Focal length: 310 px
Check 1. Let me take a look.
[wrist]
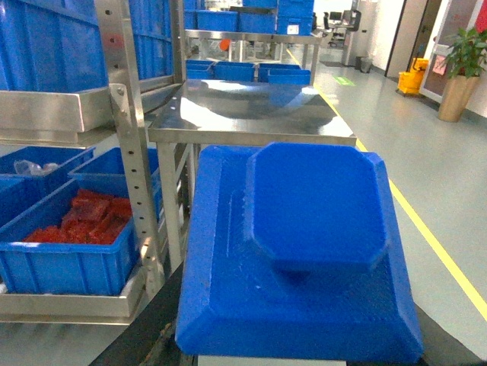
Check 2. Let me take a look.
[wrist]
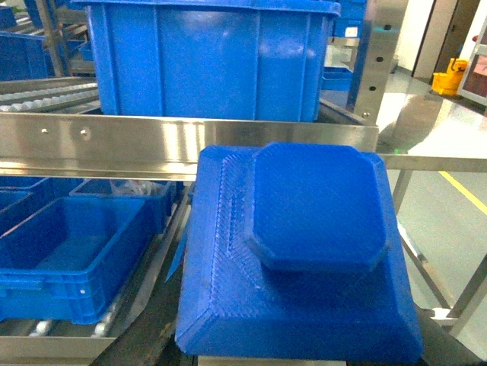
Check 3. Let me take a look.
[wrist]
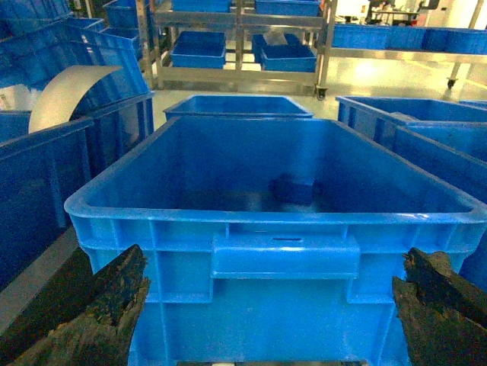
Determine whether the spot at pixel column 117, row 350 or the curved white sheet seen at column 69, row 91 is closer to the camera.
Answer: The spot at pixel column 117, row 350
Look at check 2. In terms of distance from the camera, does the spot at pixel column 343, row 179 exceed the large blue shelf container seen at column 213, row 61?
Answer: Nope
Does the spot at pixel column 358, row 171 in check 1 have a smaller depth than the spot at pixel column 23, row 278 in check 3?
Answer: Yep
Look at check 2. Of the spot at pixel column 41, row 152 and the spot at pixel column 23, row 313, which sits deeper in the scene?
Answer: The spot at pixel column 23, row 313
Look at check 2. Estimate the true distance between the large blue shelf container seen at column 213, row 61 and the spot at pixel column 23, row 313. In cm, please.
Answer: Roughly 79.6cm
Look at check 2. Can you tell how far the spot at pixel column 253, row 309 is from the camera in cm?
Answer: Roughly 5.7cm
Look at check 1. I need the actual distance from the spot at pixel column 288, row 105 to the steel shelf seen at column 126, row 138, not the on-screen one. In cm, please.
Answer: Roughly 56.3cm
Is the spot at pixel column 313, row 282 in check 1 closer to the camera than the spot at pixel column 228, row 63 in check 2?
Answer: Yep
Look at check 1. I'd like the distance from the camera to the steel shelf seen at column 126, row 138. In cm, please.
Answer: Roughly 72.6cm
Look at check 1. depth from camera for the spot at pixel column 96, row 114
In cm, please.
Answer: Roughly 61.9cm
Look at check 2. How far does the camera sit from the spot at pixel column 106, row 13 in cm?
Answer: Roughly 39.6cm
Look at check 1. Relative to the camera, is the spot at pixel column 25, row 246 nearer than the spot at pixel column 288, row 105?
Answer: Yep
